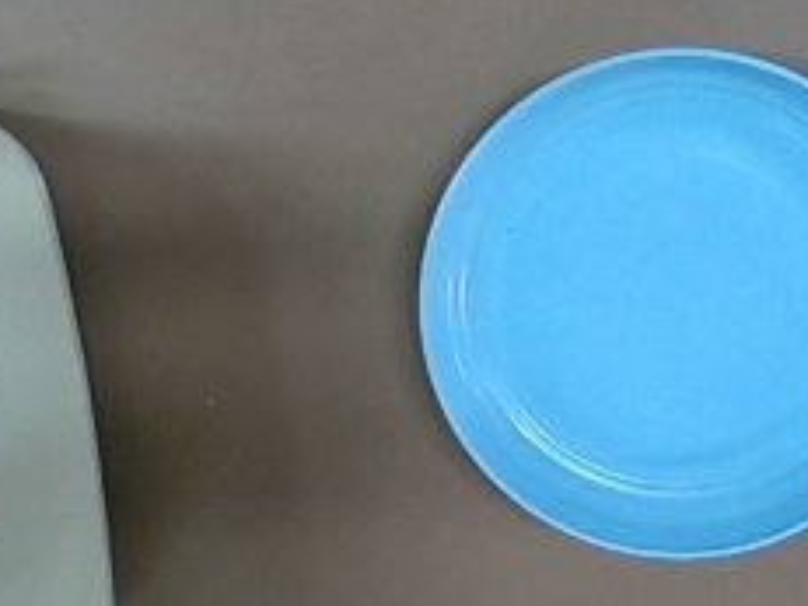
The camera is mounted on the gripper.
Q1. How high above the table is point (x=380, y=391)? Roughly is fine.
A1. 0 cm

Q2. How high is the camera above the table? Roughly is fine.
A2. 53 cm

